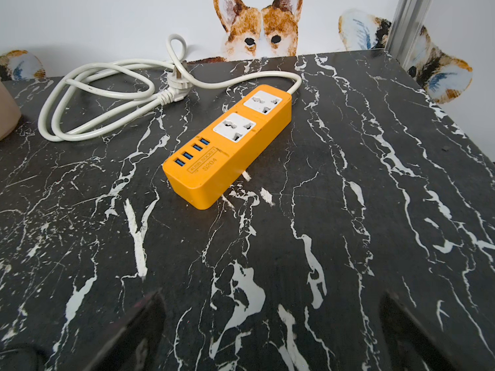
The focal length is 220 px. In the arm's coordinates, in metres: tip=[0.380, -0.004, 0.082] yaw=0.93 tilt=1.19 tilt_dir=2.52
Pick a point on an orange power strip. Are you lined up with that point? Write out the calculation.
Orange power strip: pixel (208, 163)
Going straight down, the gripper lands at: (278, 332)
Offset right in the picture ≈ -0.062 m
Offset up in the picture ≈ 0.115 m
Picture right, in the arm's axes = (cos(yaw), sin(yaw)) = (cos(0.93), sin(0.93)) = (0.598, 0.802)
Picture up, in the arm's axes = (-sin(yaw), cos(yaw)) = (-0.802, 0.598)
Move = offset right × picture right + offset up × picture up = -0.062 × (0.598, 0.802) + 0.115 × (-0.802, 0.598) = (-0.129, 0.019) m
Target = tip + move = (0.380, -0.004) + (-0.129, 0.019) = (0.251, 0.015) m
Distance to move = √((-0.129)² + 0.019²) = 0.130 m
Lined up (within 0.02 m)? 0.130 ≥ 0.02, so no
